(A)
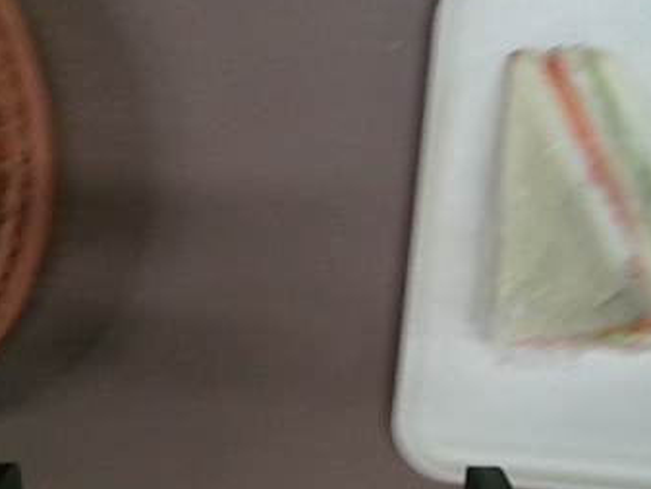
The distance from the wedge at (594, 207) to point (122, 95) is 232 millimetres.
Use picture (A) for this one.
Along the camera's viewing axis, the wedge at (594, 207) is 335 millimetres out.
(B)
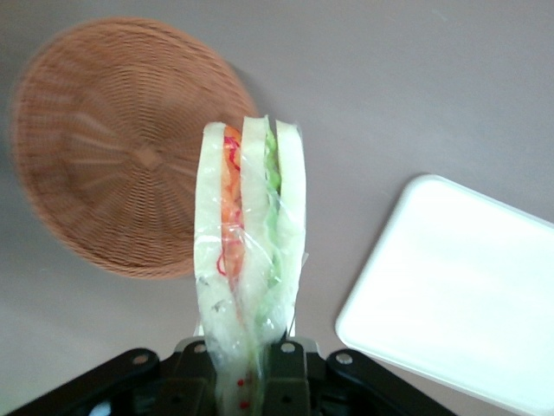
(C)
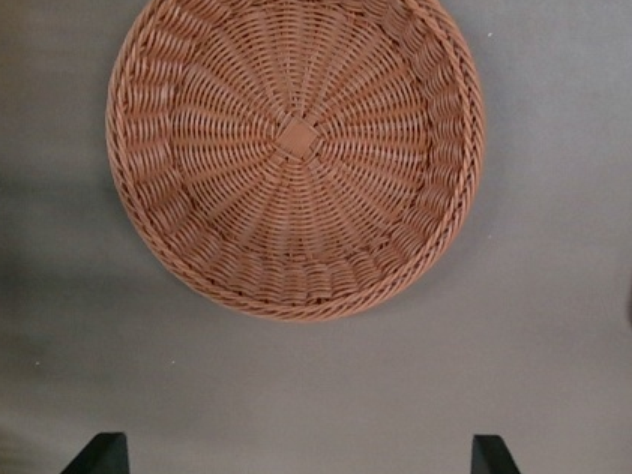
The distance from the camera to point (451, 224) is 454 millimetres.
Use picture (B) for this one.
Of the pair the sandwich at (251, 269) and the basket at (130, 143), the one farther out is the basket.
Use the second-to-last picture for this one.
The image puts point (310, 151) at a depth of 420 millimetres.
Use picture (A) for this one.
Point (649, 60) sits 361 millimetres from the camera.
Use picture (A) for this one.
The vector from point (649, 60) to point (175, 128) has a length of 234 millimetres.
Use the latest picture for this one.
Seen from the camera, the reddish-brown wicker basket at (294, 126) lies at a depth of 491 millimetres.
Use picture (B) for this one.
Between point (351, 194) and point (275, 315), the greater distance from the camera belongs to point (351, 194).
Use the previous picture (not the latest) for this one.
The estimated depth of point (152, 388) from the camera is 105 millimetres.
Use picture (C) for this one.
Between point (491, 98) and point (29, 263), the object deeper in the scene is point (29, 263).
